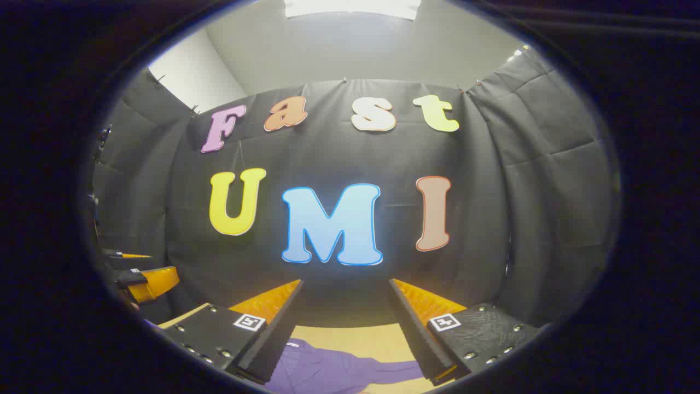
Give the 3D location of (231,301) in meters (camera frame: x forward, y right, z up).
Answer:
(0.564, -0.574, -0.544)

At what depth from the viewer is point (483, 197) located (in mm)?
612

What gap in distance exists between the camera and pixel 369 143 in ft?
2.15

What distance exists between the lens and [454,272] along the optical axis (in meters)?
0.59

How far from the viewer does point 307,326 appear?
0.53 meters

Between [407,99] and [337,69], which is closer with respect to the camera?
[407,99]

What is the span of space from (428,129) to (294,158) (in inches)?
23.72

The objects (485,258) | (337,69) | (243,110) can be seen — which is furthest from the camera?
(337,69)

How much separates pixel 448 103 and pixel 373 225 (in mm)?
867

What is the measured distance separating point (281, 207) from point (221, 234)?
33.0 cm

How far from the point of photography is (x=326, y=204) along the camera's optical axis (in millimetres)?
608

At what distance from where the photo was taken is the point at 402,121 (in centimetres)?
69.2

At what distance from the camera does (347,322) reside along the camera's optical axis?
552 millimetres

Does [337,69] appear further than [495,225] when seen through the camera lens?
Yes

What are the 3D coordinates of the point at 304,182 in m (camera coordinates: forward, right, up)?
(0.630, -0.172, 0.080)

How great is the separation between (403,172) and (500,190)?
49.8 cm

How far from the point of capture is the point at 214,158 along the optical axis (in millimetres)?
639

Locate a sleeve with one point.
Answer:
[396, 372]
